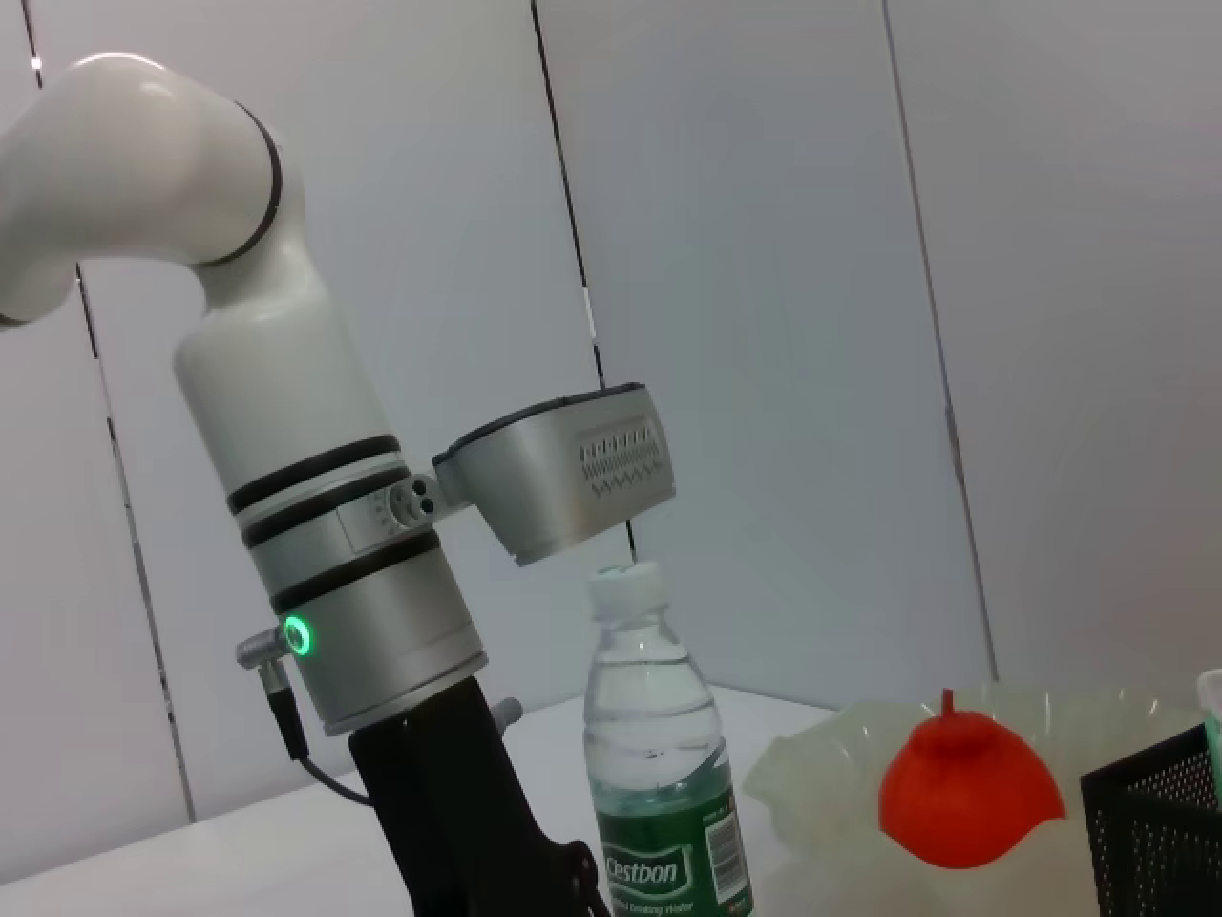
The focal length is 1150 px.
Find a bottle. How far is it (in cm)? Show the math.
Location: (659, 772)
Opposite edges: (584, 758), (721, 734)
Apparent size = √((721 − 584)² + (758 − 734)²) = 139 px
Actual size ≈ 5.9 cm
Distance = focal length × actual size ÷ apparent size = 1150 × 5.9 ÷ 139 = 48.8 cm
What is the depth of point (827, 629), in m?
0.844
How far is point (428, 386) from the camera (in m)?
0.974
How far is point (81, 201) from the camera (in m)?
0.364
